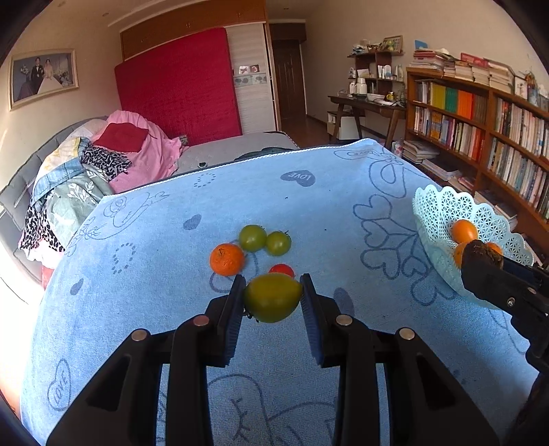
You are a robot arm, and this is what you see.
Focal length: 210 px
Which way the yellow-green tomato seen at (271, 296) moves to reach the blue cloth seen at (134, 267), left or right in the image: left.
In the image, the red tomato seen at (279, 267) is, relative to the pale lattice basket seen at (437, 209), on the left.
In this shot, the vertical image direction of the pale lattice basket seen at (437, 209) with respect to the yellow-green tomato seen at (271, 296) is up.
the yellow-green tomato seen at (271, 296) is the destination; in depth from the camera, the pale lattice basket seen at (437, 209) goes closer
